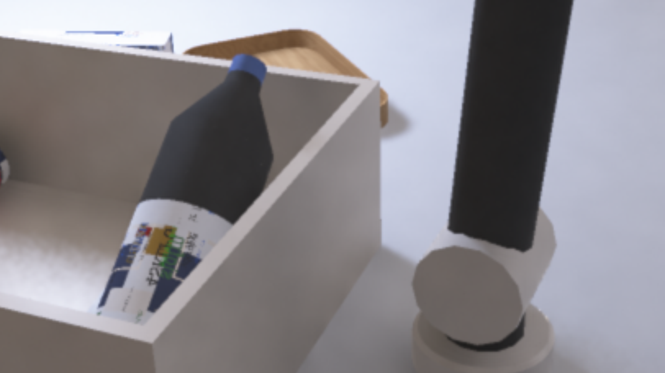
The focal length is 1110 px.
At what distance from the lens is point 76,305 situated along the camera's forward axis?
3.214 ft

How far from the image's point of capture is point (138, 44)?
1.42 meters

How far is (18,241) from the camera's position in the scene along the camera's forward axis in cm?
107.6

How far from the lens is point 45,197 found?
1.15 meters

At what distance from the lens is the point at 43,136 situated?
113.9cm

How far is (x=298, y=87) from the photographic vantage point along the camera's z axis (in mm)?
995
